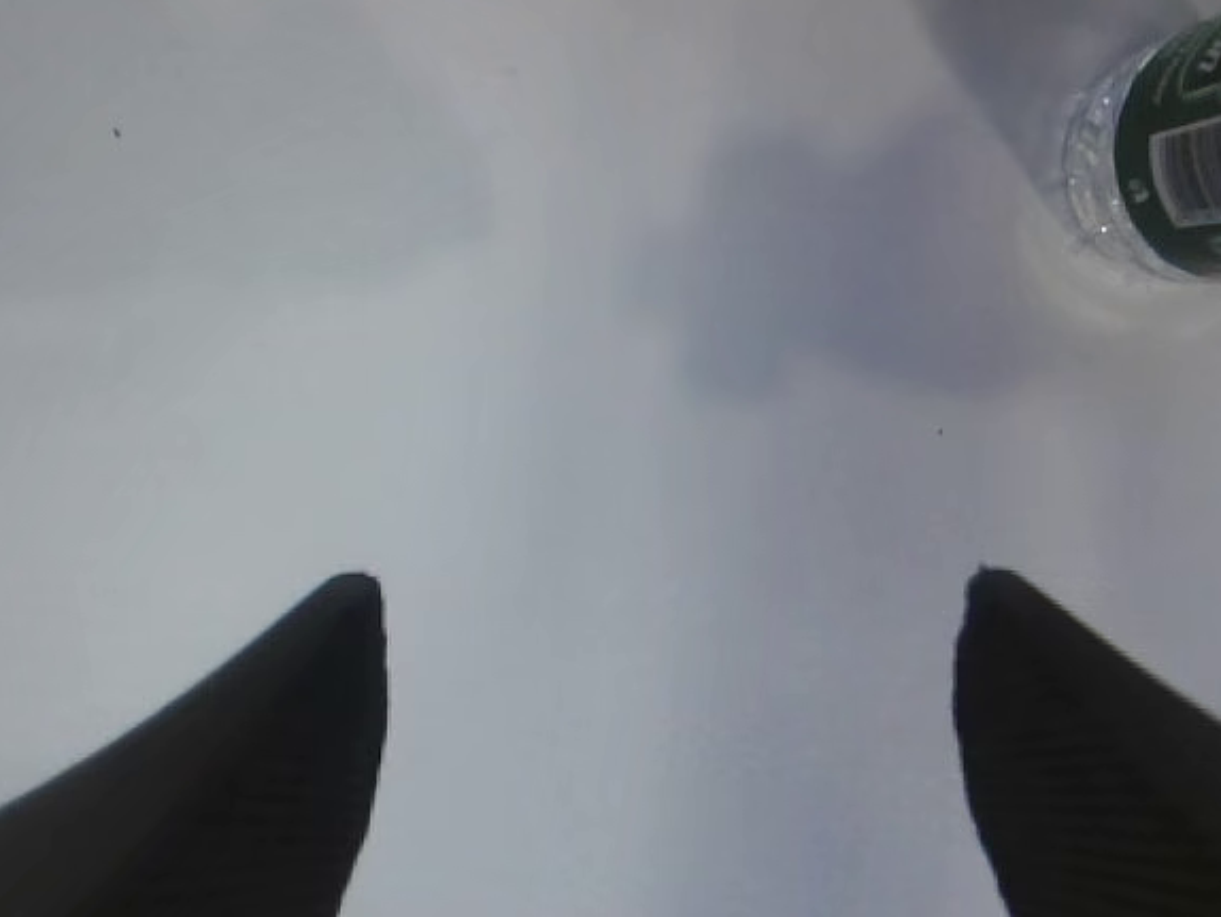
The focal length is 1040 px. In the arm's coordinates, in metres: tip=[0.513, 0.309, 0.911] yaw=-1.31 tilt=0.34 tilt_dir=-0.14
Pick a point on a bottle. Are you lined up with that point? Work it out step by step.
Bottle: pixel (1198, 152)
Going straight down, the gripper lands at: (589, 471)
Offset right in the image ≈ 0.116 m
Offset up in the image ≈ 0.071 m
Image right, in the arm's axes = (cos(yaw), sin(yaw)) = (cos(-1.31), sin(-1.31)) = (0.258, -0.966)
Image up, in the arm's axes = (-sin(yaw), cos(yaw)) = (0.966, 0.258)
Move = offset right · image right + offset up · image up = 0.116 · (0.258, -0.966) + 0.071 · (0.966, 0.258) = (0.099, -0.094) m
New position = tip + move = (0.513, 0.309) + (0.099, -0.094) = (0.612, 0.215) m
Length of the move = √(0.099² + (-0.094)²) = 0.137 m
Lined up (within 0.02 m)? 0.137 ≥ 0.02, so no
